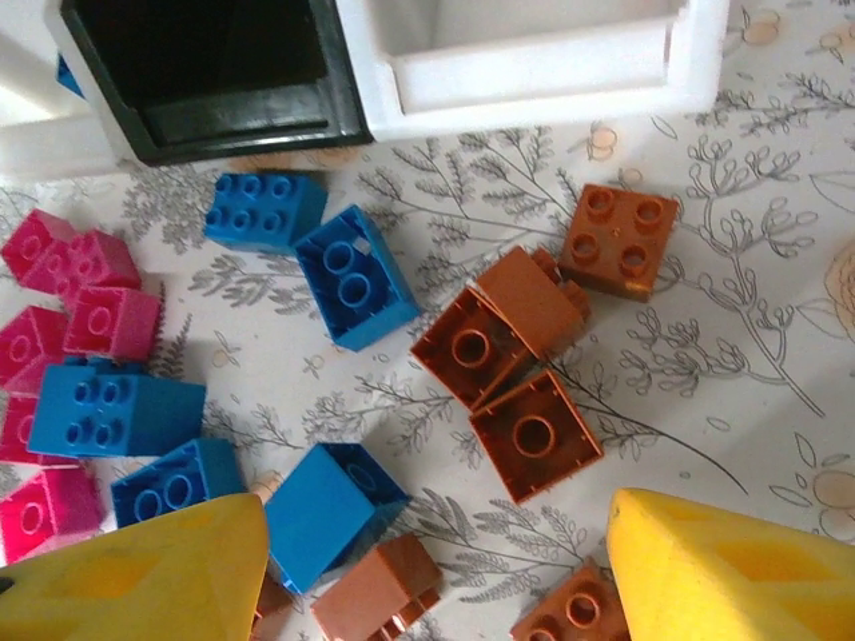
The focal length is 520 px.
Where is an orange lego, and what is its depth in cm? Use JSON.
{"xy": [381, 597], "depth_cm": 15.9}
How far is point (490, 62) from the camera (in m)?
0.182
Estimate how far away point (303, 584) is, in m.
0.168
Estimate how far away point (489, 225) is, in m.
0.210
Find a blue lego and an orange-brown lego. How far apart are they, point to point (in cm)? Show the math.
Blue lego: pixel (337, 504), depth ≈ 17.1 cm
Orange-brown lego: pixel (619, 234), depth ≈ 17.2 cm
Gap across the image ≈ 12.8 cm
Depth gap = 17.2 - 17.1 = 0.1 cm
Distance = sqrt(gap across the image^2 + depth gap^2) = sqrt(12.8^2 + 0.1^2) = 12.8 cm
